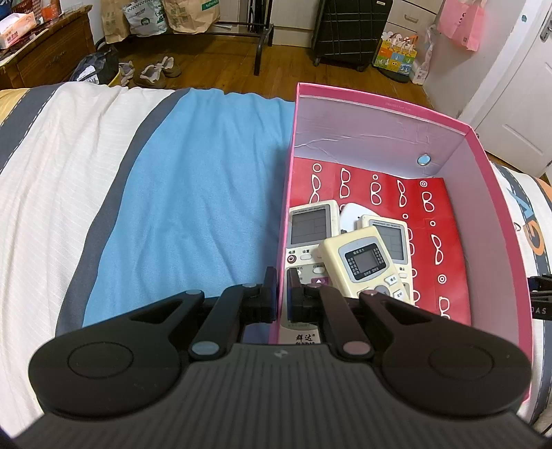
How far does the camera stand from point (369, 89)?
1.210 meters

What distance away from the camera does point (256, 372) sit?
5.2 centimetres

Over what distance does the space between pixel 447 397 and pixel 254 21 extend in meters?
1.794

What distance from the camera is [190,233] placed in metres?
0.247

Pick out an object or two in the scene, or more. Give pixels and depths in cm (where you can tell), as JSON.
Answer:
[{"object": "cream remote", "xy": [365, 266], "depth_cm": 18.4}, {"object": "red glasses-print sheet", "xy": [434, 248]}, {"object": "bed", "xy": [172, 207], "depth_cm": 26.0}, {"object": "pink box", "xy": [379, 103], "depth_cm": 22.7}, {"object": "white AC remote", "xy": [308, 235], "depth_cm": 22.1}]

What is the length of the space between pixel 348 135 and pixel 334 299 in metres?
0.218

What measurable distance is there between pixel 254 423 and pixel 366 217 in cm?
21.5

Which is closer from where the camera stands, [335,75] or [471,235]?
[471,235]

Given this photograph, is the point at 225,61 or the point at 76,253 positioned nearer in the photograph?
the point at 76,253

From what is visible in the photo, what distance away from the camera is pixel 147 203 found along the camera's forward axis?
0.258m

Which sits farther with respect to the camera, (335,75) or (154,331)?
(335,75)

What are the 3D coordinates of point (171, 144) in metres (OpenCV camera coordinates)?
(-0.136, -0.089, 0.302)

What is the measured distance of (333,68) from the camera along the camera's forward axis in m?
1.265

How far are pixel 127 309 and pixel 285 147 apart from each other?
0.258 metres

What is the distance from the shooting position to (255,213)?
266 mm

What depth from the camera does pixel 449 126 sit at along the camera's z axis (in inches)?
8.98

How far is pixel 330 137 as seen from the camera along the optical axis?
26.9cm

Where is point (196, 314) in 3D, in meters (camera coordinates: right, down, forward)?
(-0.028, 0.034, 0.080)
